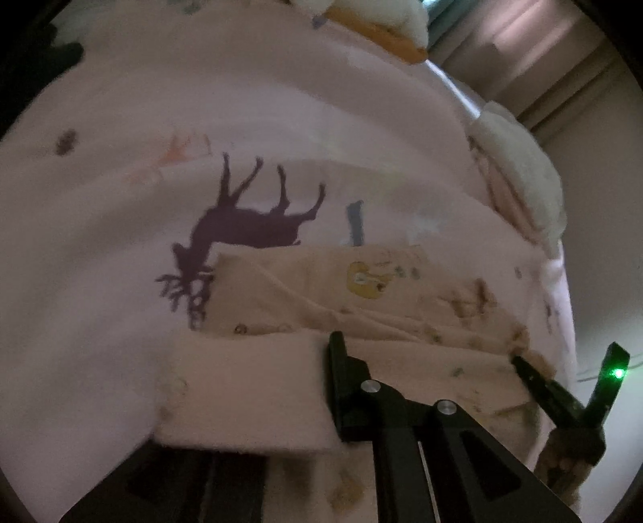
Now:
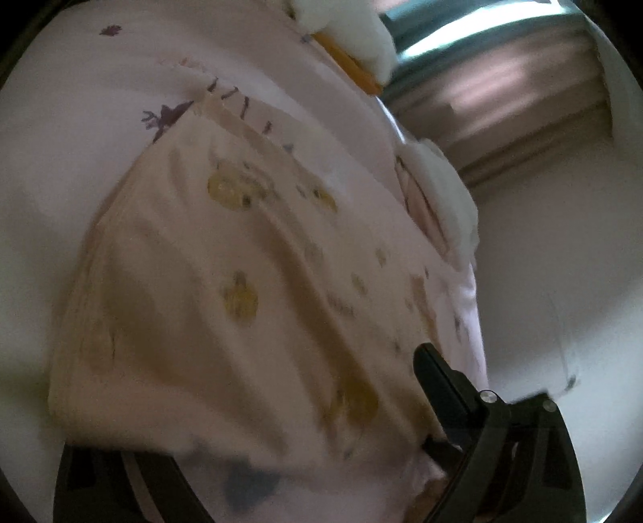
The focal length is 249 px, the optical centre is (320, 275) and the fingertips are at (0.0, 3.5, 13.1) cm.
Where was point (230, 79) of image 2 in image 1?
[248, 135]
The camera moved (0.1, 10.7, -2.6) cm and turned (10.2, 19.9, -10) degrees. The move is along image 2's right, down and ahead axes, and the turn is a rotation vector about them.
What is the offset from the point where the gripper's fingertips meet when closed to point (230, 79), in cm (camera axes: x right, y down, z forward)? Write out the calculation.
Match in image 1: (248, 135)
Lens distortion: too large to triangulate
Depth ~ 17.3 cm
Right of the camera ~ -8.8 cm
Down from the camera ~ -19.0 cm
Offset = (right, down, depth) - fingertips = (-8.8, -19.0, 17.3) - (0.0, 3.5, 13.1) = (-8.8, -22.5, 4.2) cm
Between the fingers? no
